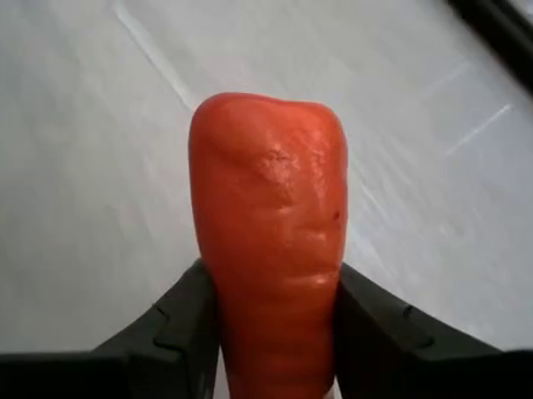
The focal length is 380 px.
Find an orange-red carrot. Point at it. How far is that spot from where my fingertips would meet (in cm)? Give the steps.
Where the fingertips would meet: pixel (270, 278), depth: about 10.9 cm
Orange-red carrot: pixel (270, 198), depth: about 8.1 cm
Ahead = object depth - fingertip depth = 8.1 - 10.9 = -2.8 cm
Right of the fingertips: about -0.3 cm
Down from the fingertips: about -2.2 cm
Straight-line distance = sqrt(ahead^2 + right^2 + down^2) = sqrt((-2.8)^2 + (-0.3)^2 + (-2.2)^2) = 3.6 cm
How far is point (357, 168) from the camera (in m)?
0.251
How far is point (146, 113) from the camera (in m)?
0.262
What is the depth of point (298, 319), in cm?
8.5
